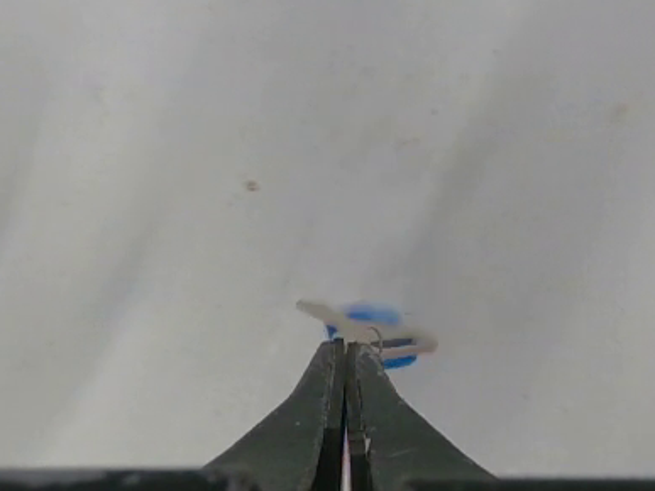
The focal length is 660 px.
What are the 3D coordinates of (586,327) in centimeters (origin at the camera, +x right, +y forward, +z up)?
(9.2, 23.1, -2.9)

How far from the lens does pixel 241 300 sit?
249mm

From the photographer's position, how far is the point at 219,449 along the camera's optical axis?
24.9cm

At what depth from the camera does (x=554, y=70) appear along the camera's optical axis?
234mm

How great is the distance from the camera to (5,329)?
26.2 centimetres

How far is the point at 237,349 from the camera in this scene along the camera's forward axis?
0.249 m

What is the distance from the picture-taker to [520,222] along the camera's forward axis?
0.235 meters

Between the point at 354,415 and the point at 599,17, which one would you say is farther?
the point at 599,17

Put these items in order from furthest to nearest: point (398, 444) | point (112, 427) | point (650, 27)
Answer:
1. point (112, 427)
2. point (650, 27)
3. point (398, 444)

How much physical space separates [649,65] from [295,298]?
0.150 metres

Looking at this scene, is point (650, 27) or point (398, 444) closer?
point (398, 444)

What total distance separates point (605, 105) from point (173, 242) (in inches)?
6.48

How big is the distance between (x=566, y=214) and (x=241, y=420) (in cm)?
14.1

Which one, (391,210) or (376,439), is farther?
(391,210)

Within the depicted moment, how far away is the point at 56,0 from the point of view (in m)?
0.261

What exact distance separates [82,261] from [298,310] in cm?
8.7

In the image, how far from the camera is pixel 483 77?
23.8 cm

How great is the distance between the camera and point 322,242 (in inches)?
9.66

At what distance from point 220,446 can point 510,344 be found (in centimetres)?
11.5

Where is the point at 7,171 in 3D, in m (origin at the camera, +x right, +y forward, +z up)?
(-0.125, 0.263, 0.028)

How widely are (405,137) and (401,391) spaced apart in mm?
92

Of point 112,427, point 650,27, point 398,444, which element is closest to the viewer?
point 398,444

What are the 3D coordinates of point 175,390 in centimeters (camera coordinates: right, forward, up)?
(-5.8, 25.2, -5.5)
